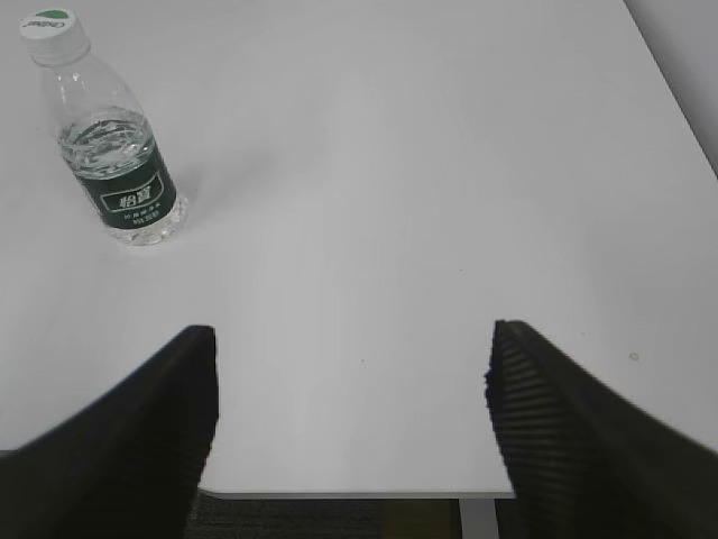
Question: From the camera's view, does the bottle at pixel (103, 131) add to the count of things on the gripper's right side?
a. no b. yes
Answer: a

Question: In standard image coordinates, where y grows downward, which of the white cap at pixel (56, 39) or the bottle at pixel (103, 131) has the smaller y value?
a. the white cap b. the bottle
Answer: a

Question: Seen from the wrist camera, if the arm fetches the bottle at pixel (103, 131) and brings it back to the gripper's starting point, is the trip back a move to the left?
a. yes b. no
Answer: b

Question: To retreat from the white cap at pixel (56, 39), should a gripper at the image's centre head right or left in the picture?
a. right b. left
Answer: a

